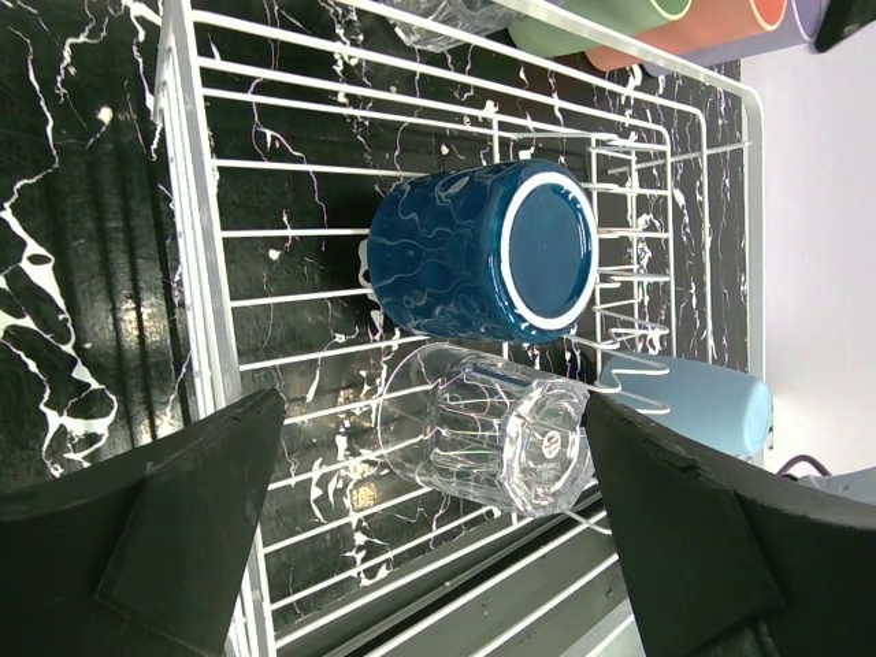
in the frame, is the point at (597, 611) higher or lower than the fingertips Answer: The point at (597, 611) is lower in the frame.
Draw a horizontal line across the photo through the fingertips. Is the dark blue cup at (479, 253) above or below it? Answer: In the photo, the dark blue cup at (479, 253) is above the fingertips.
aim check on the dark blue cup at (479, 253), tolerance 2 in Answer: Yes
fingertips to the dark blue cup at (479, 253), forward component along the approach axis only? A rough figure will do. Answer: Something like 3 in.
